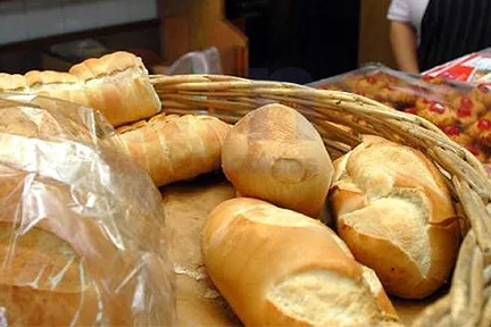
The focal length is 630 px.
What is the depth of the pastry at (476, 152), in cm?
124.1
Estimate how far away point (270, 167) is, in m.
0.776
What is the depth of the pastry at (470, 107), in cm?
140.2
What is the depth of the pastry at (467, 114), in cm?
136.2
